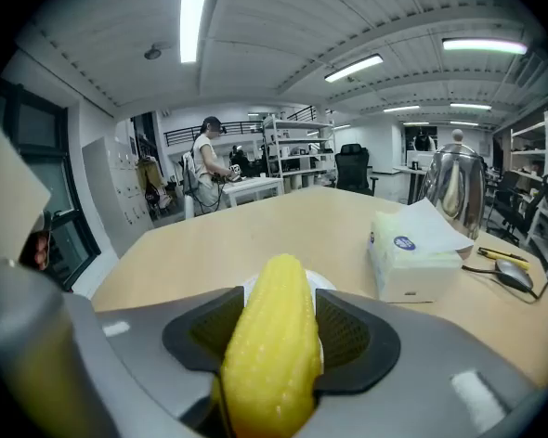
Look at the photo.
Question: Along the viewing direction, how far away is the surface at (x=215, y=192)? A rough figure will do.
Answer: 55 inches

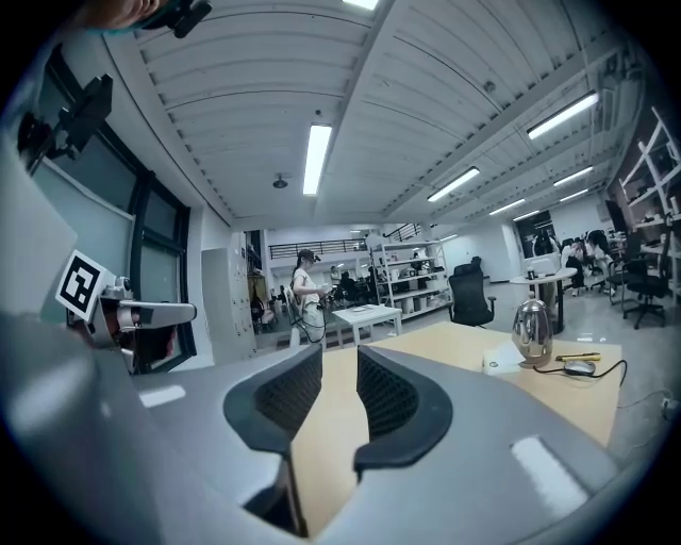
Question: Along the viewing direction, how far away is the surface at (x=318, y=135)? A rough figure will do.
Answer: 49 inches

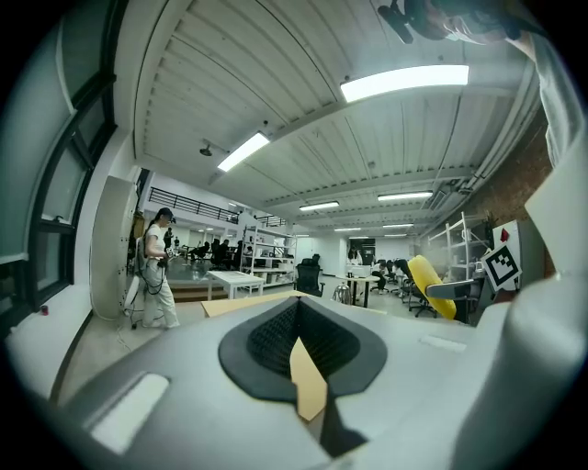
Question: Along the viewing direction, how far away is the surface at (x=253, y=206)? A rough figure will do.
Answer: 168 inches

